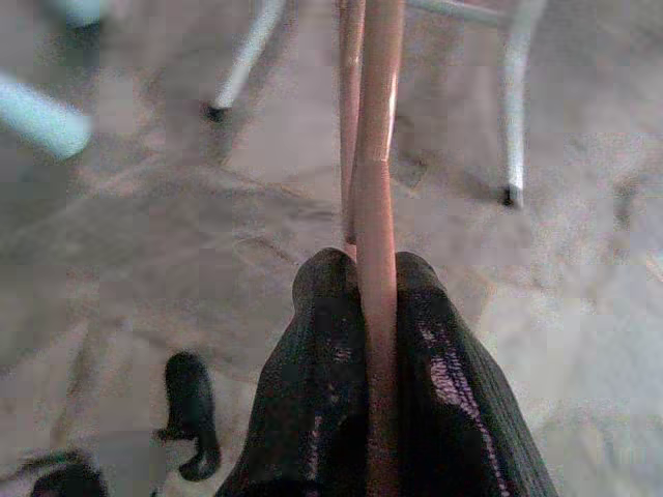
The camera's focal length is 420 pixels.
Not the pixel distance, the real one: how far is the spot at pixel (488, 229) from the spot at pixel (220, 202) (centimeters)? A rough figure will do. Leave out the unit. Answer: 44
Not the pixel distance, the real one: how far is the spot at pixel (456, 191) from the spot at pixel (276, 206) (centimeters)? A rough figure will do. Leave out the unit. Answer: 29
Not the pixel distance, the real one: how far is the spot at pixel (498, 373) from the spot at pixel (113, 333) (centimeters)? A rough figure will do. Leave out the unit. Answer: 74
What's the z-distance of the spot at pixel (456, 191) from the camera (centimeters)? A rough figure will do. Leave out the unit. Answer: 68
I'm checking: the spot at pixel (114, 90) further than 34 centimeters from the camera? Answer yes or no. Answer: Yes
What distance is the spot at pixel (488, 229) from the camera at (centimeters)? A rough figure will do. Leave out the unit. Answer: 67
